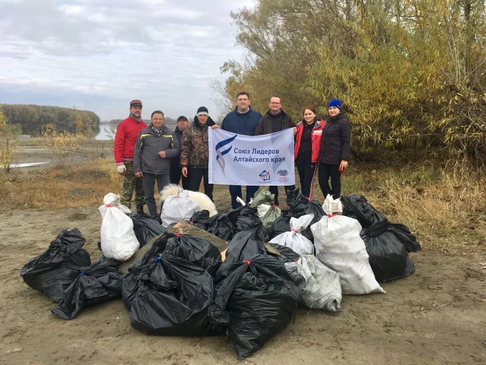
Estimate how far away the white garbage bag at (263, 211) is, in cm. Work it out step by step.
Edges: (270, 204), (260, 218)
Actual span: about 21.0 cm
Span in pixels = sqrt((270 - 260)^2 + (218 - 204)^2) = 17 px
Focal length: about 360 px
Depth = focal length * actual span / span in pixels = 360 * 21.0 / 17 = 444.7 cm
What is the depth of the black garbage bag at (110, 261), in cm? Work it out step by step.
Edges: (98, 258), (119, 267)
Actual span: about 23.2 cm
Span in pixels = sqrt((119 - 98)^2 + (267 - 258)^2) = 23 px
Depth = focal length * actual span / span in pixels = 360 * 23.2 / 23 = 363.1 cm
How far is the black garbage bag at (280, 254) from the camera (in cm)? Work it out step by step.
Edges: (264, 243), (296, 260)
Actual span: about 34.4 cm
Span in pixels = sqrt((296 - 264)^2 + (260 - 243)^2) = 36 px
Depth = focal length * actual span / span in pixels = 360 * 34.4 / 36 = 344.0 cm
